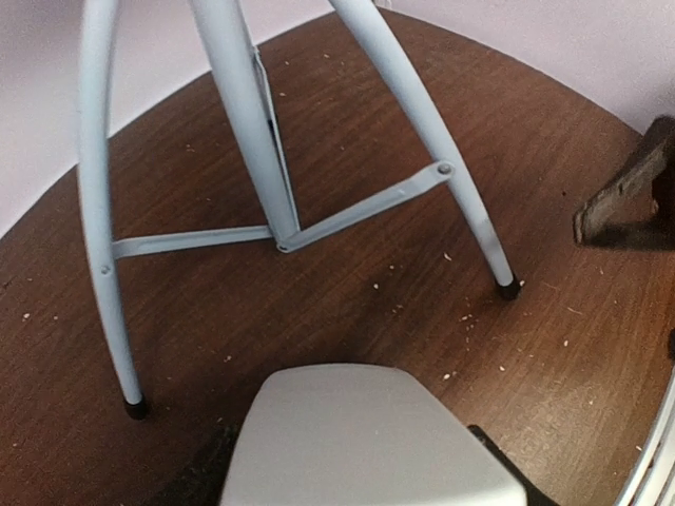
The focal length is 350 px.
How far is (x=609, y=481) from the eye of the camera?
19.1cm

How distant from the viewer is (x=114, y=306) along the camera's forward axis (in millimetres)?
160

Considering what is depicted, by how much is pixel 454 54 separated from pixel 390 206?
0.418 m

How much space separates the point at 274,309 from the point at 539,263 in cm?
23.3

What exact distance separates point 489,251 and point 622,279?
18.3 cm

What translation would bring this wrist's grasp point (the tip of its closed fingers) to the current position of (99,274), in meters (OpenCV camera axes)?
(-0.120, -0.048, 0.051)

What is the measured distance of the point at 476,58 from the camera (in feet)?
1.499

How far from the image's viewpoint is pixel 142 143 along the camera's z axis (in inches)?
15.61

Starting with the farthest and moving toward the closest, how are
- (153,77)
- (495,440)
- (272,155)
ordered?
(153,77) > (495,440) > (272,155)

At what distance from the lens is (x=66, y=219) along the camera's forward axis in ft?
1.127

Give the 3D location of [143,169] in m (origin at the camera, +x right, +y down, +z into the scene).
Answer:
(-0.245, -0.114, 0.372)

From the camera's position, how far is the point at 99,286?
148 millimetres

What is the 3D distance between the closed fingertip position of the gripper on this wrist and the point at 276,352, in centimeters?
17.8

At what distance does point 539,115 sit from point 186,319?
467mm

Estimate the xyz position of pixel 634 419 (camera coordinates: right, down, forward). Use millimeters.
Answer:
(242, 131, 211)

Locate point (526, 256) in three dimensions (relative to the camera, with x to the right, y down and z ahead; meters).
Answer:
(0.162, -0.006, 0.291)

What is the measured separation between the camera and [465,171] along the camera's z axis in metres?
0.169

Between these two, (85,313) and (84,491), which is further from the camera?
(85,313)

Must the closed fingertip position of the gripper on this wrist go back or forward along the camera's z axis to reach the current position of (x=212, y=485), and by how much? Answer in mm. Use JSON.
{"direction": "back", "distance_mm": 25}

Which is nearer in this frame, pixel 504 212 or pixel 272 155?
pixel 272 155

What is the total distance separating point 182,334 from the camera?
0.889 ft

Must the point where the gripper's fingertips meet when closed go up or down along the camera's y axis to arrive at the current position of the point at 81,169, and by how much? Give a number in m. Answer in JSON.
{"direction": "up", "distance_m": 0.091}

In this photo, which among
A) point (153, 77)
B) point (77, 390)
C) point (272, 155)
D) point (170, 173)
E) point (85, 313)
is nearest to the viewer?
point (272, 155)

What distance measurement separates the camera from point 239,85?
145 millimetres

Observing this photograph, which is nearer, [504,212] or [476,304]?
[476,304]

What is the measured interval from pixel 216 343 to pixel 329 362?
0.092 metres

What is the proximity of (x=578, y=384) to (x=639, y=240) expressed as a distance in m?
0.160
